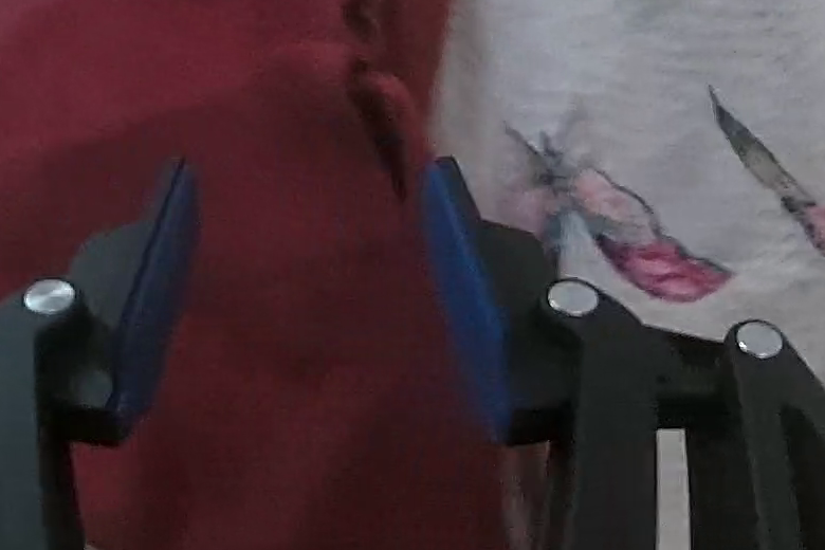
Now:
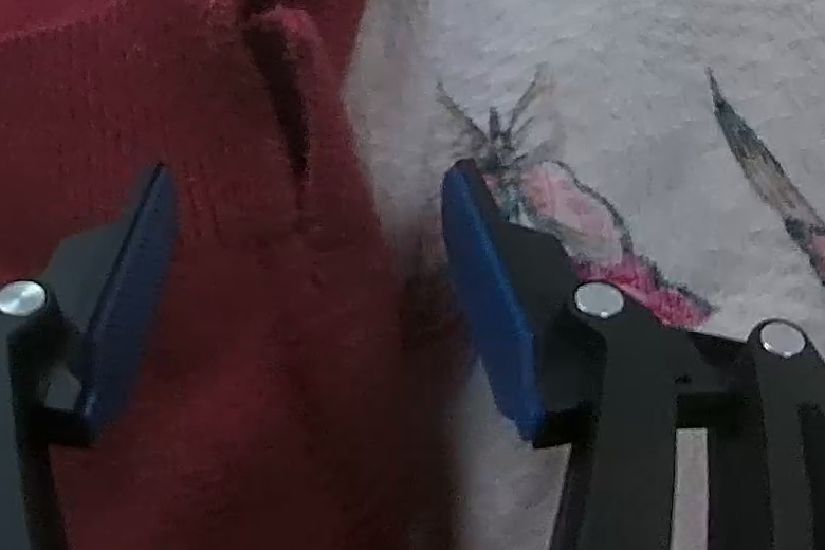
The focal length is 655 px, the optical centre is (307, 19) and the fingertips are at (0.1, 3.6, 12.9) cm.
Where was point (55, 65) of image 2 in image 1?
[186, 134]
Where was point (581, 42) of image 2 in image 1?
[609, 77]
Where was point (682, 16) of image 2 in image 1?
[686, 47]
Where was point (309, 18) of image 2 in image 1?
[398, 78]
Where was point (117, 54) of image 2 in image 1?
[244, 122]
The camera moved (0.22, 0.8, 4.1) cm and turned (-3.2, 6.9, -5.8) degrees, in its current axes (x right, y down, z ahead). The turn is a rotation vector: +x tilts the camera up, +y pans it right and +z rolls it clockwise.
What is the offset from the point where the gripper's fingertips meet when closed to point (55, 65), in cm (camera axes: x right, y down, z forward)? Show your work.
In image 1: (186, 134)
Lens distortion: too large to triangulate
Depth ≈ 18.3 cm
Right of the camera ≈ -7.4 cm
Down from the camera ≈ 1.3 cm
Offset = (right, down, depth) - fingertips = (-7.4, 1.3, 18.3) - (0.1, 3.6, 12.9) = (-7.5, -2.3, 5.4) cm
Would closing now pinch that exact spot? no
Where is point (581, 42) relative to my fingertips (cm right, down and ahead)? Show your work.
In image 1: (609, 77)
Lens distortion: too large to triangulate
Depth ≈ 12.6 cm
Right of the camera ≈ 5.6 cm
Down from the camera ≈ 0.5 cm
Offset = (right, down, depth) - fingertips = (5.6, 0.5, 12.6) - (0.1, 3.6, 12.9) = (5.5, -3.1, -0.3) cm
Would closing now pinch that exact spot? no
